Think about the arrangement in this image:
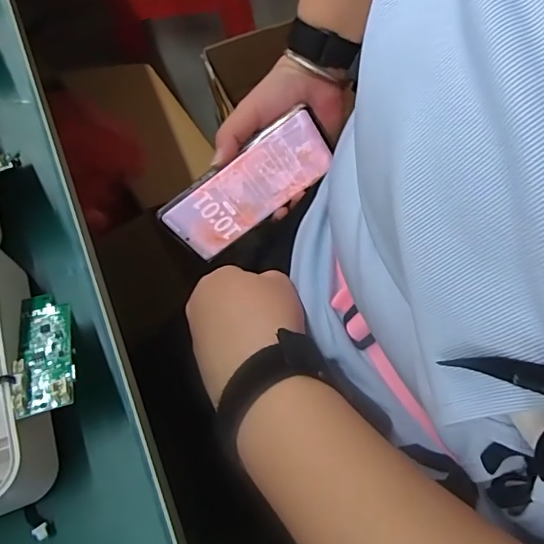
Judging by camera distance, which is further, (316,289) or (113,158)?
(113,158)

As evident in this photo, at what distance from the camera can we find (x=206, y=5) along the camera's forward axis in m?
1.198

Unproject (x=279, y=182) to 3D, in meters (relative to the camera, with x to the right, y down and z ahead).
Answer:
(0.007, -0.081, 0.432)

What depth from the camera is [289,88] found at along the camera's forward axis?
0.397m

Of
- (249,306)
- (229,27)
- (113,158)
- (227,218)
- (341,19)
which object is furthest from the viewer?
(229,27)

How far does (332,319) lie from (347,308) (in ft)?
0.039

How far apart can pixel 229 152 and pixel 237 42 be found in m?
0.570

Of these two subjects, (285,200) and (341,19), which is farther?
(285,200)

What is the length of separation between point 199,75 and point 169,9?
35.8 centimetres

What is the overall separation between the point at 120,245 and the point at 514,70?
2.242 ft

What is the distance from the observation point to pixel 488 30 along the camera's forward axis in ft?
0.540

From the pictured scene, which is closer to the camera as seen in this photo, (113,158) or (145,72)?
(113,158)

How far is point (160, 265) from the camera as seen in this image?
2.485 ft

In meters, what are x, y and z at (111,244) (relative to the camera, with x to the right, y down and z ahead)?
(-0.255, -0.044, 0.759)

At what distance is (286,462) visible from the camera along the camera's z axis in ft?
0.724

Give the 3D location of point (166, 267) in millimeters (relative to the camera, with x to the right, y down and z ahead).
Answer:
(-168, -8, 756)

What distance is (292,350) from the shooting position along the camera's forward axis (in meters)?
0.241

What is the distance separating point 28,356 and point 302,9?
32.6cm

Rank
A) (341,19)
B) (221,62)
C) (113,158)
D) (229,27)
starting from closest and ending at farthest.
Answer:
(341,19), (113,158), (221,62), (229,27)

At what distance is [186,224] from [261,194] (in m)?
0.073

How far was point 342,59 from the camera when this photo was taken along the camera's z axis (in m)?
0.385

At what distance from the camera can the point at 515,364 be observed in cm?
15.1

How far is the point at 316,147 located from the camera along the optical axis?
1.376 feet
